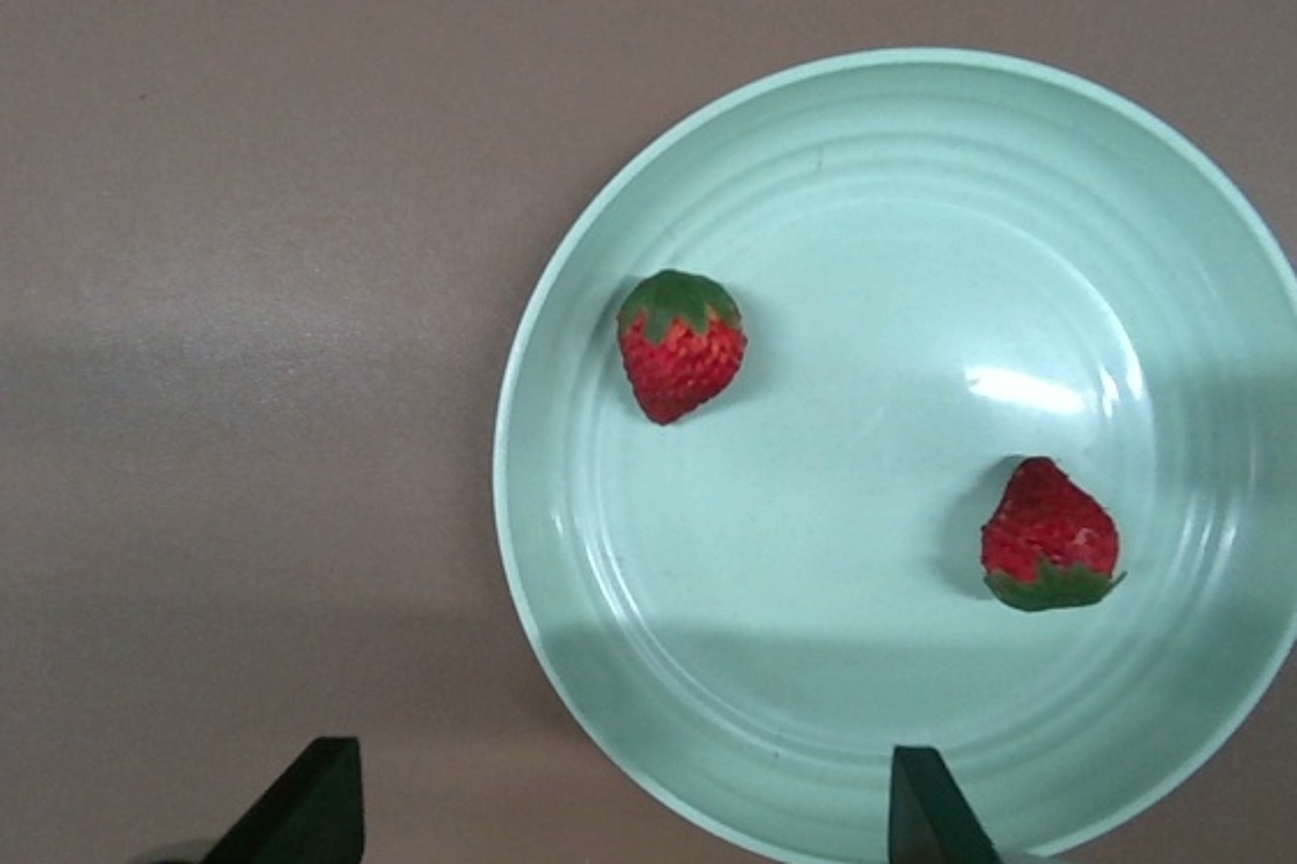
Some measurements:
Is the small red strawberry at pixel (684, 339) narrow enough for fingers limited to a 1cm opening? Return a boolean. False
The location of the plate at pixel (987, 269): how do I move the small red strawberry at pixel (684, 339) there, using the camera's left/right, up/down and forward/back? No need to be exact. Right: 8cm / up: 2cm / forward: 2cm.
